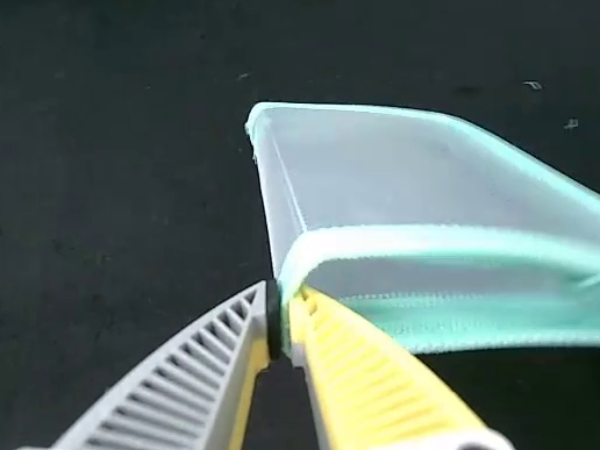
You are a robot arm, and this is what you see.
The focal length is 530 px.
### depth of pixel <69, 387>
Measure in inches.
About 9.8 inches from the camera.

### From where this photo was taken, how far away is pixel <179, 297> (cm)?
I'd say 26.7 centimetres.

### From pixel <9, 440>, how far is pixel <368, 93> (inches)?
That's roughly 10.4 inches.

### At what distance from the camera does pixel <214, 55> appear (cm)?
About 33.7 centimetres from the camera.

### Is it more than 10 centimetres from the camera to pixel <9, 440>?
yes

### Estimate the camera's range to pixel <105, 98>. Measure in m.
About 0.317 metres.

